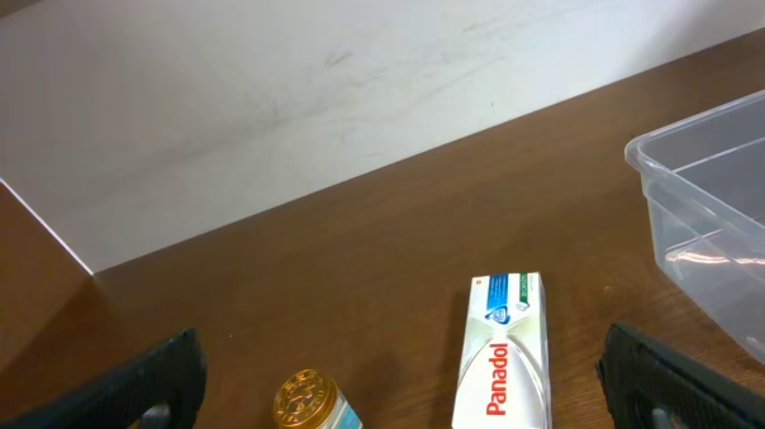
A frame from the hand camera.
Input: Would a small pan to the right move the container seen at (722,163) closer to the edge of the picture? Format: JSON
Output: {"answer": "no"}
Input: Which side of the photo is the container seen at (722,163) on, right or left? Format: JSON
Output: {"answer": "right"}
